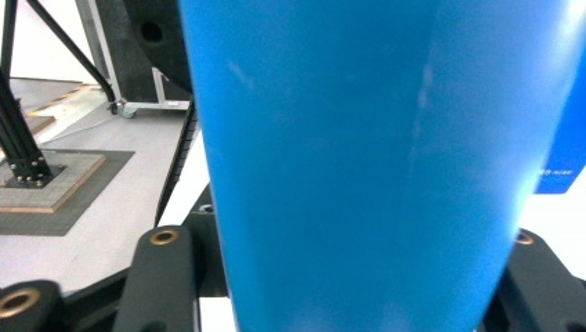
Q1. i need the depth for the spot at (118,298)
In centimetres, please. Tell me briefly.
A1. Close to 7.4 centimetres.

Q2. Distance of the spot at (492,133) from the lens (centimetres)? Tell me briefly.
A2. I'd estimate 4.2 centimetres.

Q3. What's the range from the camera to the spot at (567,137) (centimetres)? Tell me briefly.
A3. Approximately 26.1 centimetres.

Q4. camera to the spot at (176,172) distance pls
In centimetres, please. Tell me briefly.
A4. About 30.9 centimetres from the camera.

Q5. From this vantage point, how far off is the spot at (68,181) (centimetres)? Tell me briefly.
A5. It's roughly 136.0 centimetres from the lens.

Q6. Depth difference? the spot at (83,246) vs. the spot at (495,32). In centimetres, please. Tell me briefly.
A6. Around 104.4 centimetres, I think.

